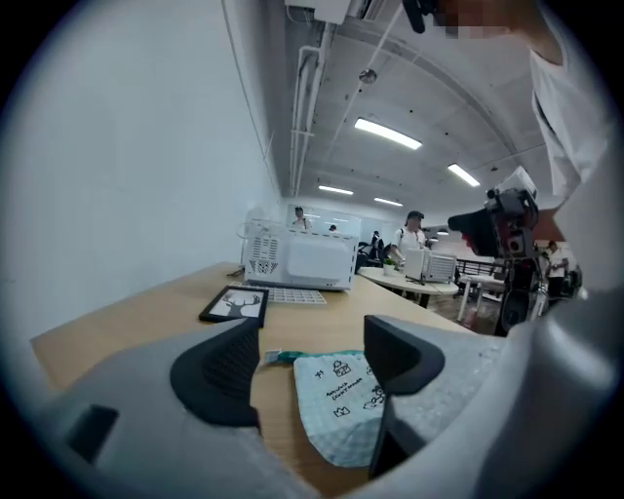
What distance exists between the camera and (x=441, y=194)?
382.6 centimetres

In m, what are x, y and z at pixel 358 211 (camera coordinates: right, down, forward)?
(1.775, -1.285, 5.311)

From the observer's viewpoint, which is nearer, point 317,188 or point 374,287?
point 374,287

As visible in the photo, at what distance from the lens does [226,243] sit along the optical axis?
1.23 meters

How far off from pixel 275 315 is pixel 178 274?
2.111 ft

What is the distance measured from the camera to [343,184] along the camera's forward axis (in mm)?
5257

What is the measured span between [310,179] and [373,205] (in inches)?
103.10

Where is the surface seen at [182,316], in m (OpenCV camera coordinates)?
(-0.309, 0.170, 0.265)

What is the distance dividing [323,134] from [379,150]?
1562 millimetres

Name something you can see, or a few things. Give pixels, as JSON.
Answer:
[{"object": "pouch", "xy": [341, 399]}]

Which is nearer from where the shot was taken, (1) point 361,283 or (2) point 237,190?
(1) point 361,283

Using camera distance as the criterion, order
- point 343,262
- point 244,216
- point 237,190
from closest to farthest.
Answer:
point 343,262 → point 237,190 → point 244,216

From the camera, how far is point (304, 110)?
163.5cm

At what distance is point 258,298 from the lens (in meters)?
0.43

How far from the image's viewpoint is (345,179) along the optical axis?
513.9 centimetres

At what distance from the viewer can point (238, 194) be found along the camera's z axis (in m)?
1.33

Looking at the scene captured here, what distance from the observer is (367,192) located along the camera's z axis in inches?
208.00

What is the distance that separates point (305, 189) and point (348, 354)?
5.58 m
